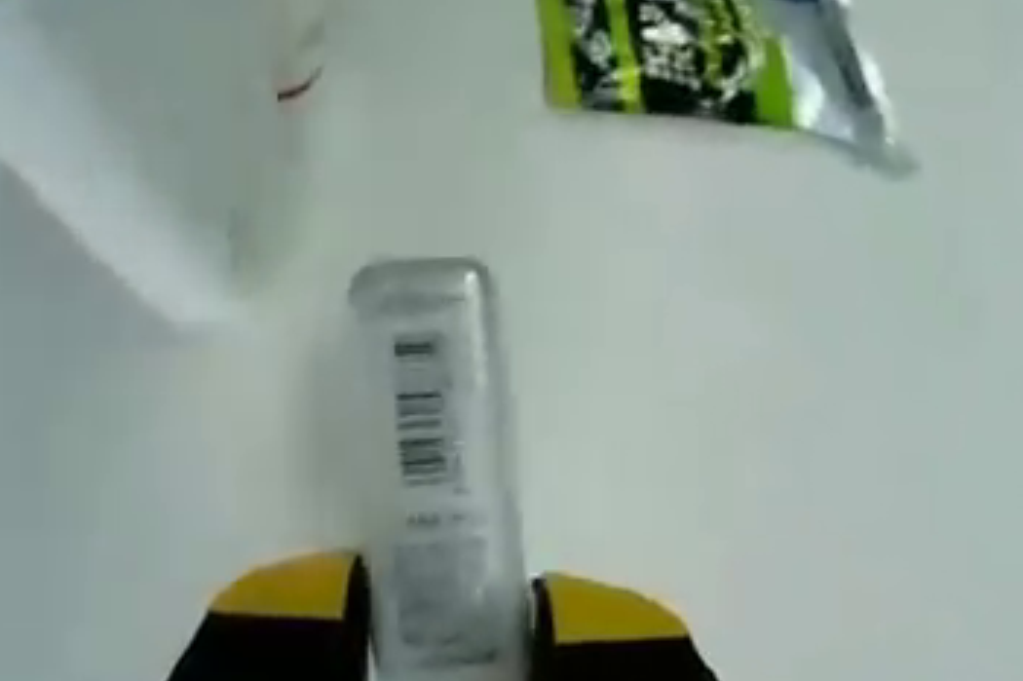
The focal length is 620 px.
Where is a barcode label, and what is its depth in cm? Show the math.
Position in the image: (434, 457)
Edges: (413, 333), (432, 487)
Apparent size = sqrt((432 - 413)^2 + (487 - 333)^2) = 155 px
Real size: about 2.7 cm
Depth = focal length * real size / apparent size = 620 * 2.7 / 155 = 10.8 cm
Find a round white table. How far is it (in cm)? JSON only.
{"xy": [890, 428], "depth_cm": 16.6}
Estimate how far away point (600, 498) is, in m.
0.148
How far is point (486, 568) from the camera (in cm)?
9.6
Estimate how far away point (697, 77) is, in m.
0.196
